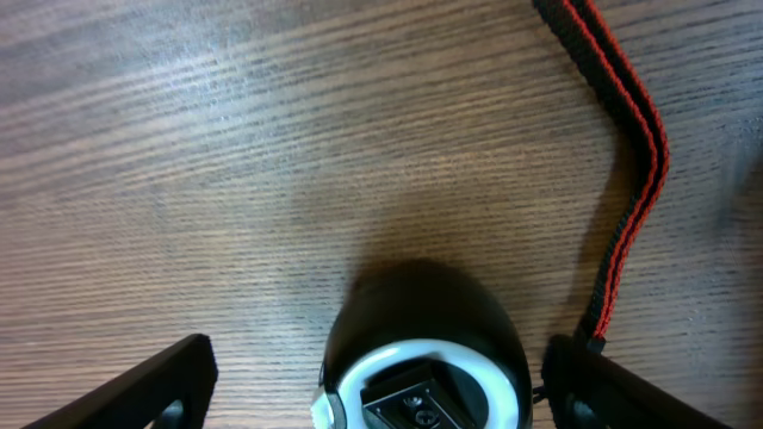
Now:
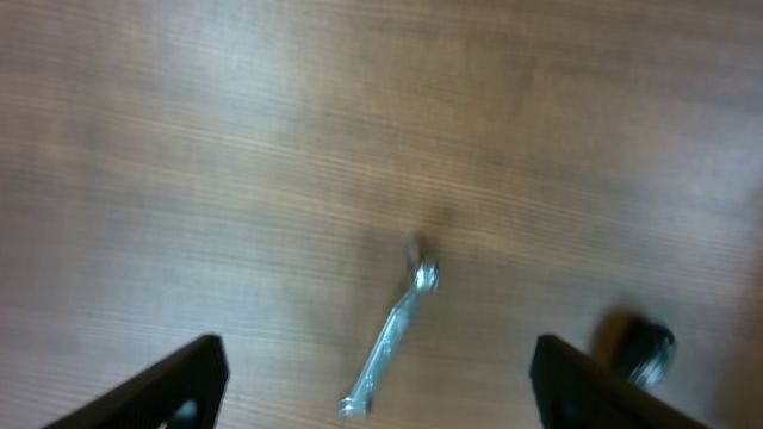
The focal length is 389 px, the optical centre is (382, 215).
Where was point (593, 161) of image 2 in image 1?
[324, 292]
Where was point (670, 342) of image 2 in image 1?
out of view
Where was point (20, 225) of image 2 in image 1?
out of view
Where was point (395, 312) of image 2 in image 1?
out of view
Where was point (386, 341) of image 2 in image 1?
out of view
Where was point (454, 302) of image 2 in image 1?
out of view
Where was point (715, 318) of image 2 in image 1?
out of view
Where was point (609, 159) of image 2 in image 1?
[347, 281]
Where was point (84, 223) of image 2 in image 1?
out of view
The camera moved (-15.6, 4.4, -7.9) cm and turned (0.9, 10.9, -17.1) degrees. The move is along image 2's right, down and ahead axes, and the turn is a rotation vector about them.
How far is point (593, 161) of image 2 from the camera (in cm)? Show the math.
Match in image 1: (324, 292)
Lens distortion: small
Corrected for the turn = (324, 292) rotated by (-0.9, -10.9, 17.1) degrees = (223, 270)
Parallax in x = 223 - 593 = -370 px
Pixels from centre = 223 - 382 = -159 px
Depth = (focal length * move right - pixels from centre * move ahead) / parallax = (389 * (-15.6) - (-159) * (-7.9)) / (-370) = (-6068.4 - 1256.1) / (-370) = -7324.5 / (-370) = 19.8 cm
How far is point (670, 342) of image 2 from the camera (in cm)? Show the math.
Match in image 1: out of view, so can't triangulate
Estimated depth ~ 20.5 cm
